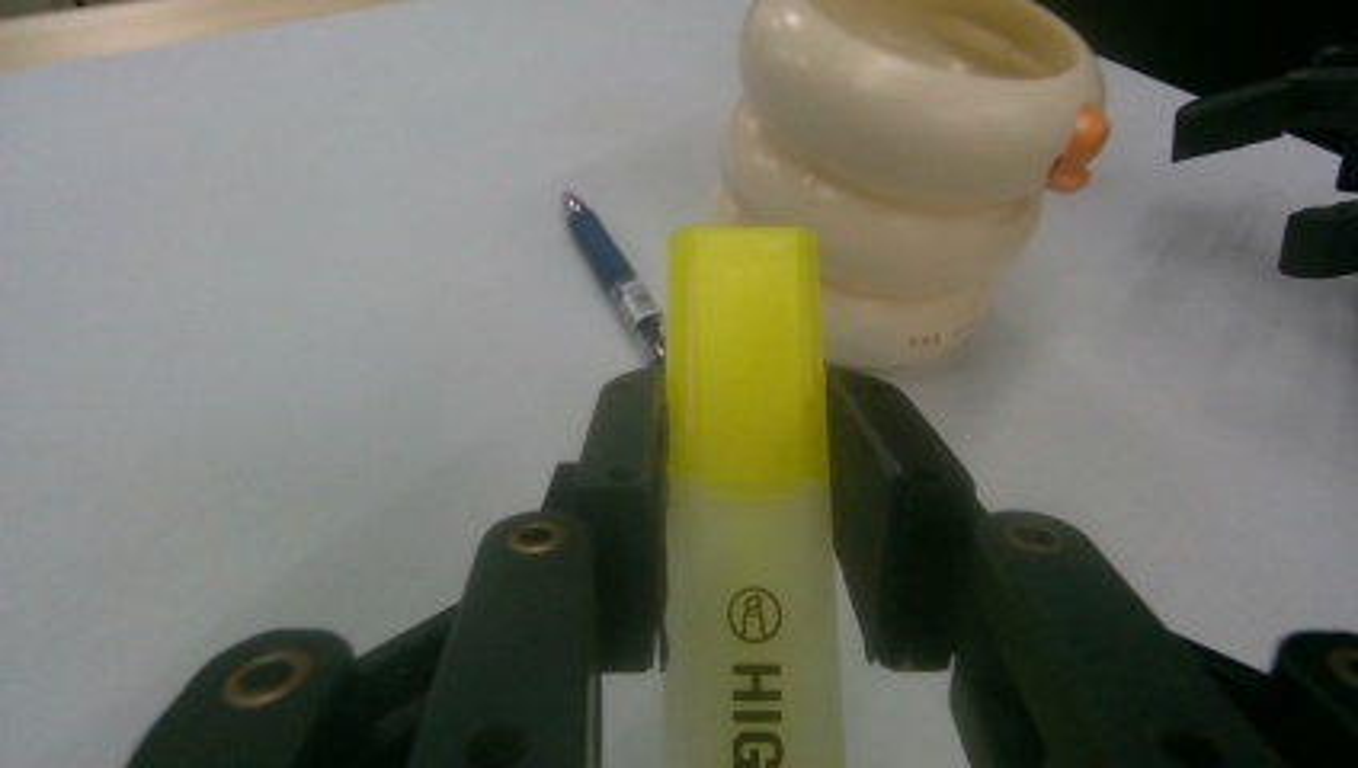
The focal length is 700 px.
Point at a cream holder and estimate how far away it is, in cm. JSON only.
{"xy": [901, 132], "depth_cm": 16.8}
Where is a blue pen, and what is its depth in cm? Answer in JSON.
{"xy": [638, 312], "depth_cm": 22.5}
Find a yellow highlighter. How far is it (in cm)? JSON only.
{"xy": [751, 667], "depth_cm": 7.8}
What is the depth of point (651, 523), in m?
0.071
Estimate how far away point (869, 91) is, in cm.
16.8
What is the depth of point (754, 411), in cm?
8.6
